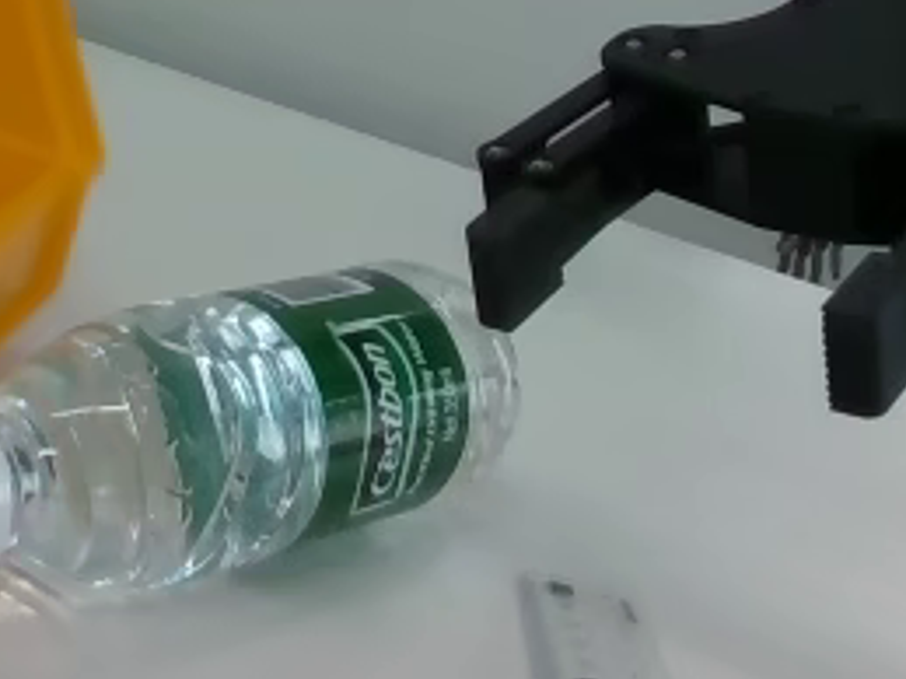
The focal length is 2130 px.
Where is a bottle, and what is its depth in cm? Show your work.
Location: (197, 435)
Edges: (141, 307), (225, 571)
Apparent size = √((225 − 141)² + (571 − 307)²) = 277 px
Real size ≈ 5.9 cm
Distance = focal length × real size / apparent size = 2130 × 5.9 / 277 = 45.4 cm
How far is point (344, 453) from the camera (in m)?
0.474
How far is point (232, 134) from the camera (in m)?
0.800
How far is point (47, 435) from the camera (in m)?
0.431
